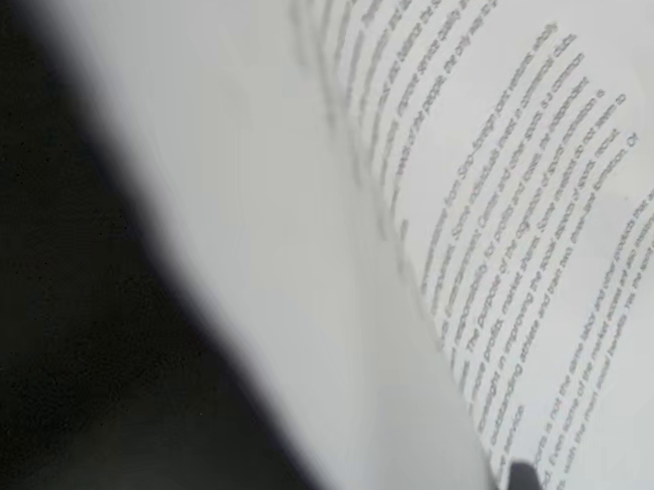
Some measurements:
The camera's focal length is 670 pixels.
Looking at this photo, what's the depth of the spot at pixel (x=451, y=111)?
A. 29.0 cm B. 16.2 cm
B
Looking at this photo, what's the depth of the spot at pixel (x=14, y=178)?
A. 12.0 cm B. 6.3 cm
A
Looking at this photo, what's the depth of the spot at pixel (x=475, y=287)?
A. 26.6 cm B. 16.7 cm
B
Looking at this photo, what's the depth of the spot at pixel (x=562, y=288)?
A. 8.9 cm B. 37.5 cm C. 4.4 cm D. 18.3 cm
D
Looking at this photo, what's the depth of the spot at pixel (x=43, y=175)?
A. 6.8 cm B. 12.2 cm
B
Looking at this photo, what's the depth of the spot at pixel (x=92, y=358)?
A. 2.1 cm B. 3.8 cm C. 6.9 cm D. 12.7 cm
D
